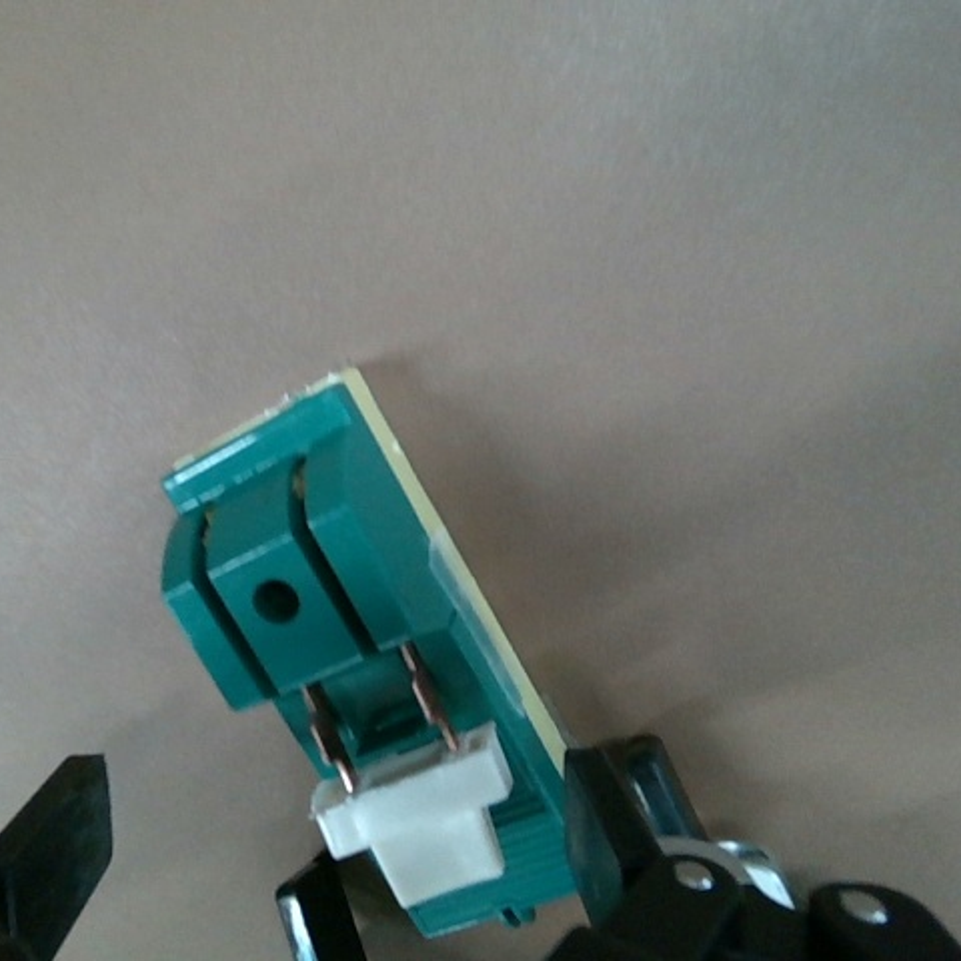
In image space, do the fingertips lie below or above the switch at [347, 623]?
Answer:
below
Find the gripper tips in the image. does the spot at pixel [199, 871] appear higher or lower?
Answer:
lower
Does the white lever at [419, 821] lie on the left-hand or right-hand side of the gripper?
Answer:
right
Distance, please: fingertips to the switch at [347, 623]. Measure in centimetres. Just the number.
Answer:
4.5
